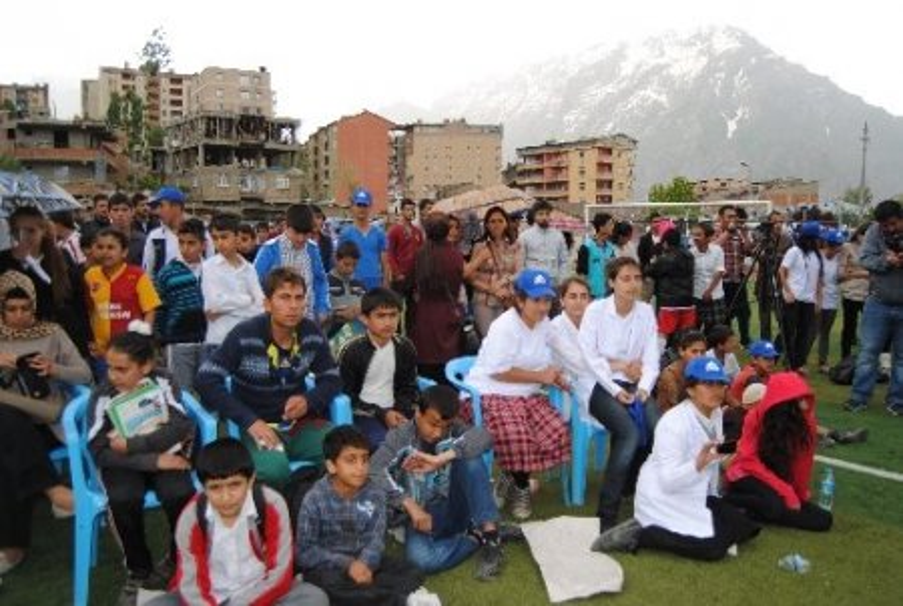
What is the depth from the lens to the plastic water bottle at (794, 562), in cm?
410.9
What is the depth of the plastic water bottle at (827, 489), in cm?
485.9
